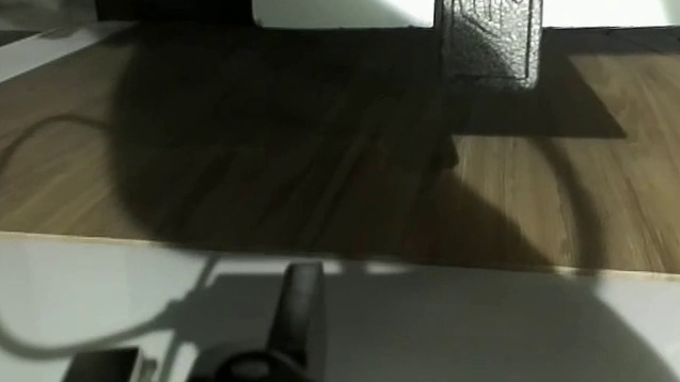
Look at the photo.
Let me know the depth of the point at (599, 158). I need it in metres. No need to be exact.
Maybe 0.71 metres.
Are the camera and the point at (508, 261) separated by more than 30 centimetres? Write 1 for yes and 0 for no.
1
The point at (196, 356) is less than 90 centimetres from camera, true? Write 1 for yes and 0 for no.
1
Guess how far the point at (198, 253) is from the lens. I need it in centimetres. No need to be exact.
The camera is 56 centimetres from the point at (198, 253).
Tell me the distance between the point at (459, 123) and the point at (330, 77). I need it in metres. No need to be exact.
roughly 0.26 metres
